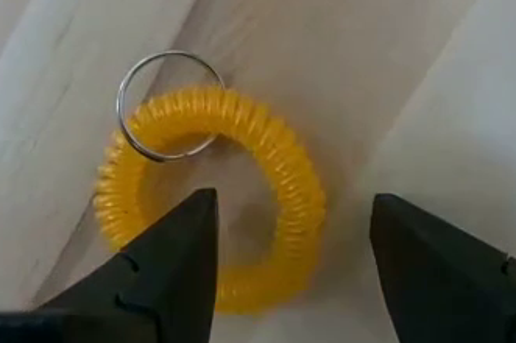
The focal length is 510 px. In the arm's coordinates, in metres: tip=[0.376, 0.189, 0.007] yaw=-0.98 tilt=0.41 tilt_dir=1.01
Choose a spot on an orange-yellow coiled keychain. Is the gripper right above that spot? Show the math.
Orange-yellow coiled keychain: pixel (201, 111)
Going straight down, the gripper lands at: (303, 215)
Error right in the picture ~ -0.019 m
Error up in the picture ~ 0.022 m
Picture right, in the arm's axes = (cos(yaw), sin(yaw)) = (cos(-0.98), sin(-0.98)) = (0.557, -0.830)
Picture up, in the arm's axes = (-sin(yaw), cos(yaw)) = (0.830, 0.557)
Move = error right * picture right + error up * picture up = -0.019 * (0.557, -0.830) + 0.022 * (0.830, 0.557) = (0.008, 0.028) m
Goal = tip + move = (0.376, 0.189) + (0.008, 0.028) = (0.384, 0.217) m
Distance to move = sqrt(0.008**2 + 0.028**2) = 0.029 m
Lined up (within 0.02 m)? 0.029 >= 0.02, so no
